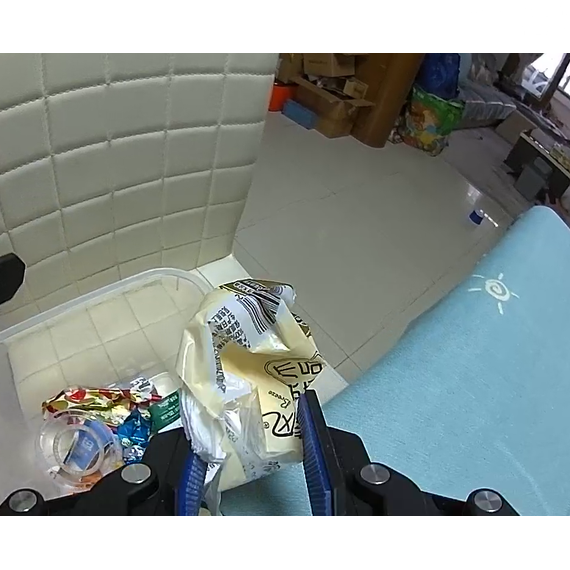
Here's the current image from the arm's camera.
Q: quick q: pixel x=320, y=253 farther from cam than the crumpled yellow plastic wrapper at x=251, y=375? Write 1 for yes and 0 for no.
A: 1
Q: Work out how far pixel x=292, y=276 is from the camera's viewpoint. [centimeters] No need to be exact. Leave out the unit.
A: 126
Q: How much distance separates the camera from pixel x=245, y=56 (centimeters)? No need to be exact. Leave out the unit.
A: 35
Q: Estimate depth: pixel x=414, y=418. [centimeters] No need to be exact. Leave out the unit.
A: 16
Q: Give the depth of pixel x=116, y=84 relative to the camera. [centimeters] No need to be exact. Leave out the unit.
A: 30
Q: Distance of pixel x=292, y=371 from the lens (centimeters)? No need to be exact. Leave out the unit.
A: 11
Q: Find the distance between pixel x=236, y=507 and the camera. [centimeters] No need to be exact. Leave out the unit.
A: 12
